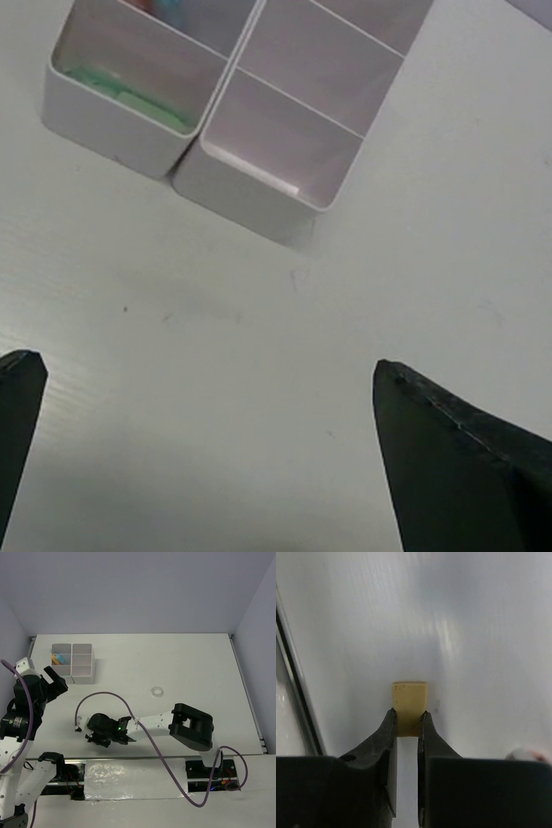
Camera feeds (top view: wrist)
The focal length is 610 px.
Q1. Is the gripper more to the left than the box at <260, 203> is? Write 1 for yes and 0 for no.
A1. 1

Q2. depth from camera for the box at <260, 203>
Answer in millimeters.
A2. 399

